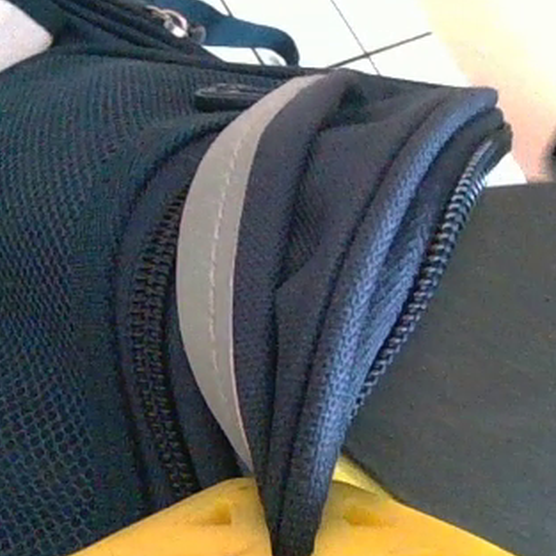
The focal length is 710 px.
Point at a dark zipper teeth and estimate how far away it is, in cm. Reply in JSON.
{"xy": [158, 260], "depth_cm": 11.2}
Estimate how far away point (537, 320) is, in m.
0.087
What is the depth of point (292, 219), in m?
0.092
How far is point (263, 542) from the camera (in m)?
0.074
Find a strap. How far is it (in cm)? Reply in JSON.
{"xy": [226, 29], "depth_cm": 40.9}
